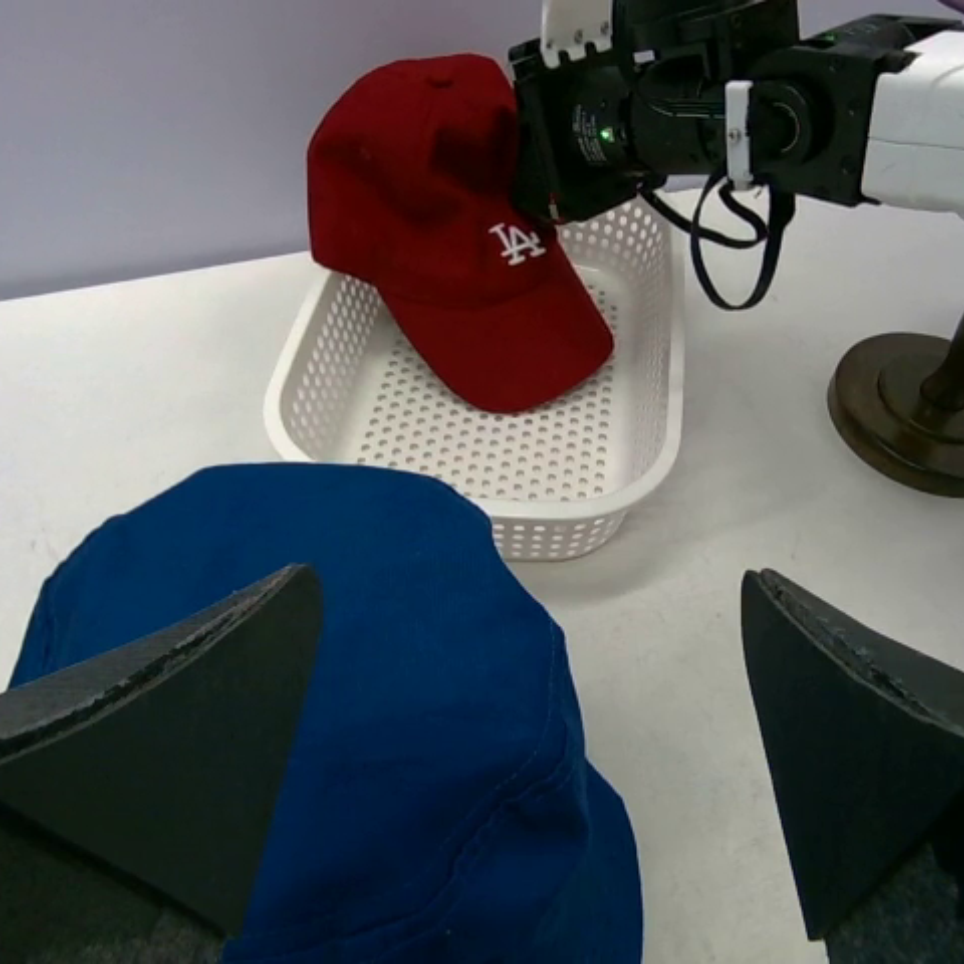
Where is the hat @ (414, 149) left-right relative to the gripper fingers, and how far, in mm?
91 left
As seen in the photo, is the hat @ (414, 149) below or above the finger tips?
Above
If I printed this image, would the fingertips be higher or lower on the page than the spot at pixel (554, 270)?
Lower
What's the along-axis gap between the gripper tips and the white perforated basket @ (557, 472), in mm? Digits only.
267
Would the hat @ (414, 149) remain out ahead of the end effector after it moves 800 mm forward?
No
